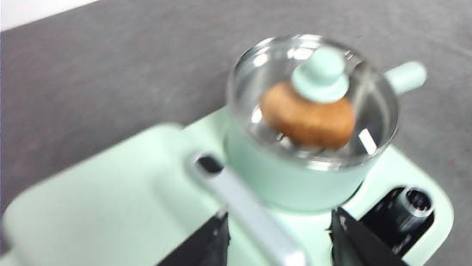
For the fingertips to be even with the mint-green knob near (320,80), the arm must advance 0.213 m.
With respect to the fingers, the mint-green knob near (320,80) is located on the right.
